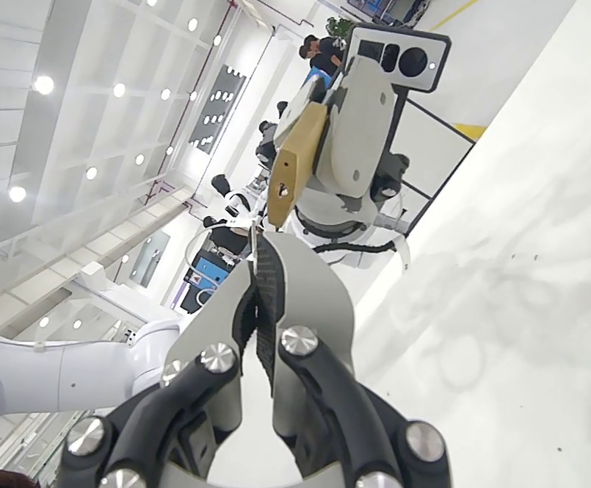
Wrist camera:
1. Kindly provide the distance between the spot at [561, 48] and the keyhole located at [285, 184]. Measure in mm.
438 mm
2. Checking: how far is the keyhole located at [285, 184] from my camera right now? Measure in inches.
5.6 in
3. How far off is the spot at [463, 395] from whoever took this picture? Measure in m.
0.278 m
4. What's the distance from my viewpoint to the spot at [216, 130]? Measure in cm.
602.1 cm
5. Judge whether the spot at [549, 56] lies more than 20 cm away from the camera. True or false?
True
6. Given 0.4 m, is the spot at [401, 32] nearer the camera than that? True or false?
True
